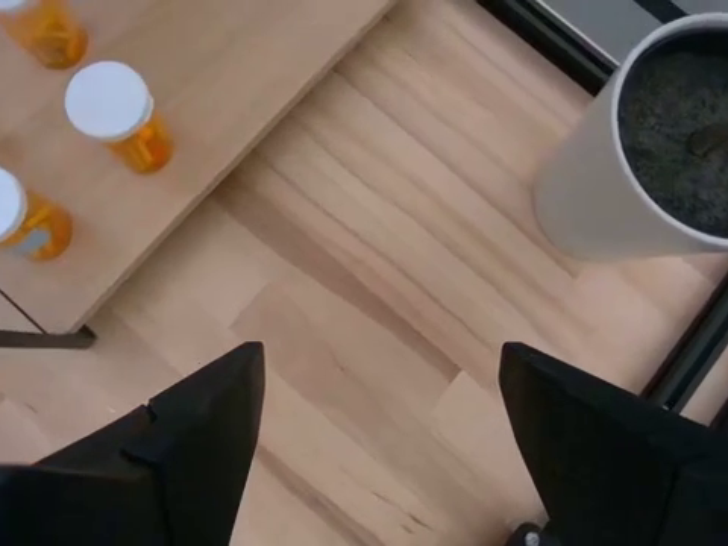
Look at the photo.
How much jaw opening does the white cap @ (108, 96) require (m)? 0.046
